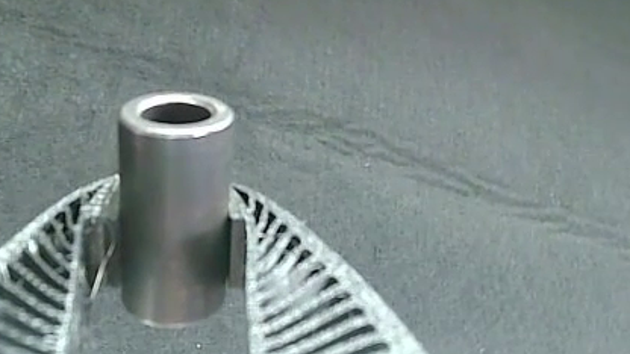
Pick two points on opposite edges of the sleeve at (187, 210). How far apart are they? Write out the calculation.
Physical span ≈ 2.0 cm
Endpoints: (118, 210), (230, 210)
Span in pixels = 230 − 118 = 112 px
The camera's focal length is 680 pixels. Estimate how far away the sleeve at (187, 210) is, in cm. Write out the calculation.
Distance from the camera = focal length × physical span / span in pixels = 680 × 2.0 / 112 = 12.1 cm
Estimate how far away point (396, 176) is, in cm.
33.0
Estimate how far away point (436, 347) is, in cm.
30.0
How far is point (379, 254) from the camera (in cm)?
30.5
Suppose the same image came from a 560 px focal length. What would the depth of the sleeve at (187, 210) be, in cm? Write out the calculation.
Distance from the camera = focal length × physical span / span in pixels = 560 × 2.0 / 112 = 10.0 cm
